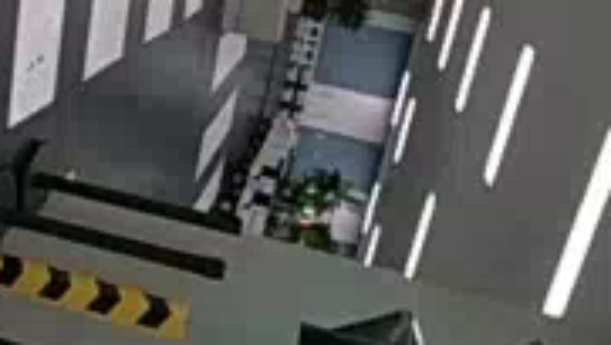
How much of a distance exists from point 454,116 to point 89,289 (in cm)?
701.0

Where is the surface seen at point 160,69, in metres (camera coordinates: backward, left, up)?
(-4.722, 0.966, 0.680)

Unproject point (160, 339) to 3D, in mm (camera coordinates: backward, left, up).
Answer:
(-2653, 533, -604)

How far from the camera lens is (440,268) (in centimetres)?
788.0

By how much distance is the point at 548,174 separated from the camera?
5.301 m

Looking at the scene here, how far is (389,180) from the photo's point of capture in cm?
1297.9

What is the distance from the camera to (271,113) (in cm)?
1422.4

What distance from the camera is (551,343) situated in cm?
305.1

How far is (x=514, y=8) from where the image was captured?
734.9 centimetres

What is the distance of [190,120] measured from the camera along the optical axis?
620.2 centimetres

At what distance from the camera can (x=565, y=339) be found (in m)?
3.113

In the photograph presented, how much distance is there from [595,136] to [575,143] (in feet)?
1.036

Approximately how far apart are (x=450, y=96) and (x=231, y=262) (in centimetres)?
695.3

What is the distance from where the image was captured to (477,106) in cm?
804.3

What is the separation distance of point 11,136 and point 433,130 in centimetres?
812.0

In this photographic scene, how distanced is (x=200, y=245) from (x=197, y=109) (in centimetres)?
337.0

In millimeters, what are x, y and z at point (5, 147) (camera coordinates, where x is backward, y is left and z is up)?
(-2585, 1112, 91)

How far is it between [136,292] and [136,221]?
723 mm
